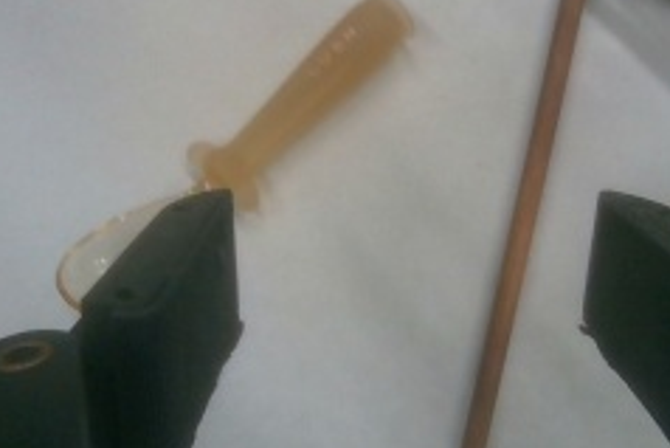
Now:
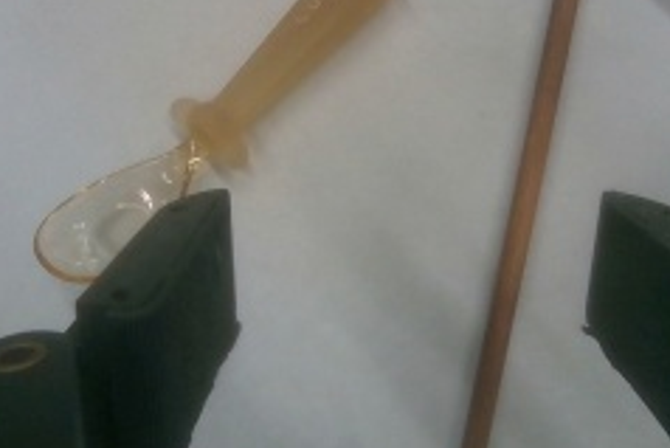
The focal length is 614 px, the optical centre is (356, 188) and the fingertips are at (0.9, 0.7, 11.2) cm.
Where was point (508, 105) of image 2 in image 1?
[503, 157]
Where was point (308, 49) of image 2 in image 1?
[318, 98]
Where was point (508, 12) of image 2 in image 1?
[505, 69]
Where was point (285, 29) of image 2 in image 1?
[298, 79]
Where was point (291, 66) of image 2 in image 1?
[302, 114]
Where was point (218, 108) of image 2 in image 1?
[232, 152]
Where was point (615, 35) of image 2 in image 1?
[604, 93]
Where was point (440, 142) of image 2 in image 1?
[440, 189]
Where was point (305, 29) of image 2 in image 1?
[316, 80]
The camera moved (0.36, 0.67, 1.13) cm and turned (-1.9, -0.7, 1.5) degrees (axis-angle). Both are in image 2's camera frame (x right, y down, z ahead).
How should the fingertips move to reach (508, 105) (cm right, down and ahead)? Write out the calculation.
Same point in image 1: (503, 157)
Lens distortion: small
Corrected for the turn = (503, 157) rotated by (1.9, 0.7, -1.5) degrees = (510, 132)
Disparity in y = 132 - 105 = 27 px
Pixels from centre = 132 - 188 = -56 px
Depth = (focal length × move down - pixels from centre × move ahead) / disparity = (614 × 0.67 - (-56) × 1.13) / 27 = (411.38 - (-63.28)) / 27 = 474.66 / 27 = 17.6 cm
Right of the camera = (x - centre x) × depth / focal length = (508 - 356) × 17.6 / 614 = 4.4 cm
Down from the camera = (y - centre y) × depth / focal length = (105 - 188) × 17.6 / 614 = -2.4 cm
Offset = (right, down, depth) - fingertips = (4.4, -2.4, 17.6) - (0.9, 0.7, 11.2) = (3.5, -3.1, 6.4) cm
Between the fingers? no
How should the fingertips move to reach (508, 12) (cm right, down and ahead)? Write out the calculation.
Same point in image 1: (505, 69)
Lens distortion: small
Corrected for the turn = (505, 69) rotated by (1.9, 0.7, -1.5) degrees = (511, 43)
Disparity in y = 43 - 12 = 31 px
Pixels from centre = 43 - 188 = -145 px
Depth = (focal length × move down - pixels from centre × move ahead) / disparity = (614 × 0.67 - (-145) × 1.13) / 31 = (411.38 - (-163.85)) / 31 = 575.23 / 31 = 18.6 cm
Right of the camera = (x - centre x) × depth / focal length = (508 - 356) × 18.6 / 614 = 4.6 cm
Down from the camera = (y - centre y) × depth / focal length = (12 - 188) × 18.6 / 614 = -5.3 cm
Offset = (right, down, depth) - fingertips = (4.6, -5.3, 18.6) - (0.9, 0.7, 11.2) = (3.7, -6.0, 7.4) cm
Between the fingers? no
